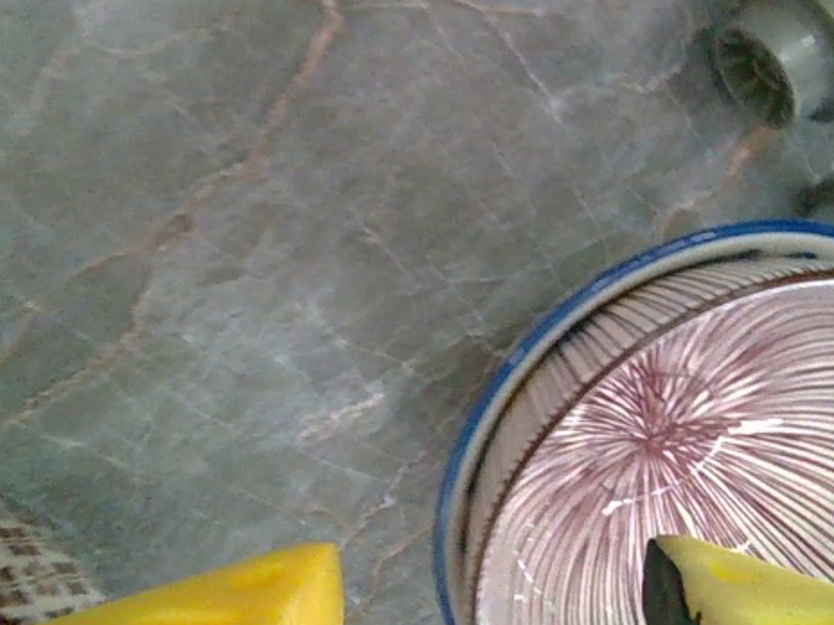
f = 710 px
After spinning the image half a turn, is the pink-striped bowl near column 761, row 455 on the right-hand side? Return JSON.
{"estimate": "no"}

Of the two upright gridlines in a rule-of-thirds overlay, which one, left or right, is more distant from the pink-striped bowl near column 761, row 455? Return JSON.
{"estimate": "left"}

